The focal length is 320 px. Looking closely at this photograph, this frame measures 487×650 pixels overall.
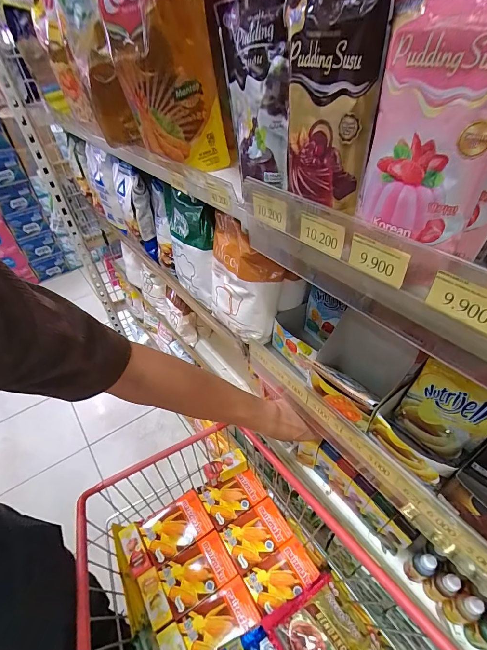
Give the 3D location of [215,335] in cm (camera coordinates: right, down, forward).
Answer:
(-8.1, 3.5, 92.9)

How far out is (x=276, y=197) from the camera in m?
0.32

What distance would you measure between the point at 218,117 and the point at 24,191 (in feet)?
8.22

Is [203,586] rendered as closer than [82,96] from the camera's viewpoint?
Yes

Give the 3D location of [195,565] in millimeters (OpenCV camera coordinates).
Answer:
(-91, 453, 566)

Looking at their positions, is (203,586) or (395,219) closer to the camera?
(395,219)

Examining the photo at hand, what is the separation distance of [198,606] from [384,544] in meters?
0.34

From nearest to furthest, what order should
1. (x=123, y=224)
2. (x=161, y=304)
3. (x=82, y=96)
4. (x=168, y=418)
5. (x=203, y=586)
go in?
(x=203, y=586)
(x=82, y=96)
(x=123, y=224)
(x=161, y=304)
(x=168, y=418)

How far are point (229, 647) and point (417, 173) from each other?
68.0cm

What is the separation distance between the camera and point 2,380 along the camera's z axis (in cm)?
26.6

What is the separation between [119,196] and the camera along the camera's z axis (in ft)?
2.53

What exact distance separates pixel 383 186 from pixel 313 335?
0.36 metres

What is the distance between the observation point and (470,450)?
0.38 meters

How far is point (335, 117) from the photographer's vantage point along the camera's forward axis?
249 millimetres

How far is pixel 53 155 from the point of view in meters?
1.12

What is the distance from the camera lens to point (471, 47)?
180 millimetres

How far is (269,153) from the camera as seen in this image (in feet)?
1.07

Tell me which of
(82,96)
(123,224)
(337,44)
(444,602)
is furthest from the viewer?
(123,224)

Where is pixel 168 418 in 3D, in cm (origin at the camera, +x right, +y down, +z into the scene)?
(-37.2, 46.8, 155.4)

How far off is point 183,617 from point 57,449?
1.22 m

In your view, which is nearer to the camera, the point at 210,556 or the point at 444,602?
the point at 444,602

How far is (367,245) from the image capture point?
26.3 cm

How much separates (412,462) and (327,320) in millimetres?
248
